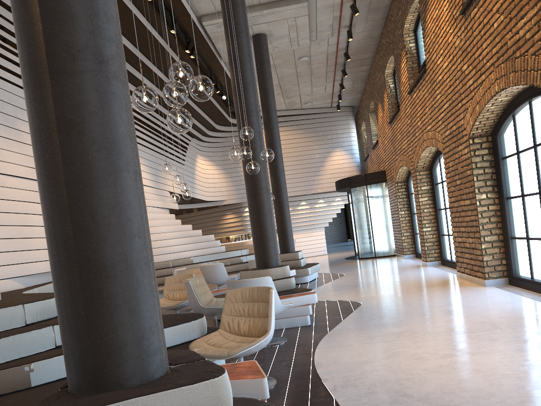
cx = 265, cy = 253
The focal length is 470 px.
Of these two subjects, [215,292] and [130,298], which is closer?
[130,298]

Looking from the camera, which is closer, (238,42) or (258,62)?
(238,42)

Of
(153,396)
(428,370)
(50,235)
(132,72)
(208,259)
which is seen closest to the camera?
(153,396)

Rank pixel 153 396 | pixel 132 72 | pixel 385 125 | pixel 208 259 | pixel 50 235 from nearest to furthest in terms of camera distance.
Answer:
pixel 153 396 < pixel 50 235 < pixel 132 72 < pixel 208 259 < pixel 385 125

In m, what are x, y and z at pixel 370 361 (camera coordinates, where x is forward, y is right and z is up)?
(3.98, 0.90, -0.92)

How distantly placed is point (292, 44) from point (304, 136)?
7.40 meters

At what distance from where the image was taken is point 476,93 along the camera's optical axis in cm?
628

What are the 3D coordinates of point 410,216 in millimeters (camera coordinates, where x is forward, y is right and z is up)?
(13432, 4186, 1065)

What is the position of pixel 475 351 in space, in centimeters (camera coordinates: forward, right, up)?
(386, 174, -81)

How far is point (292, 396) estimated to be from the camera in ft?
11.2

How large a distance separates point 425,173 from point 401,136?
1.55m

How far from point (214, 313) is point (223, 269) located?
12.9ft

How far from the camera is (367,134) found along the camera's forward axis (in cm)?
1800

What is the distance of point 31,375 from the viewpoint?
3.12 meters

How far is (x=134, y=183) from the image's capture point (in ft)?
5.68

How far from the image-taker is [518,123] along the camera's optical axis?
6.01 meters

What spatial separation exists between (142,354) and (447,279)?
743 centimetres

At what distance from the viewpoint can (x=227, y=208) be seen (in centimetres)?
1983

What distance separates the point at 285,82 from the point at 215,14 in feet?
18.4

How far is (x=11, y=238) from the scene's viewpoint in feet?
21.7

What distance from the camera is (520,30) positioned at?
4897 mm

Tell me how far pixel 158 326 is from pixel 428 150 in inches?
357

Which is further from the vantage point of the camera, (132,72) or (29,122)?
(132,72)
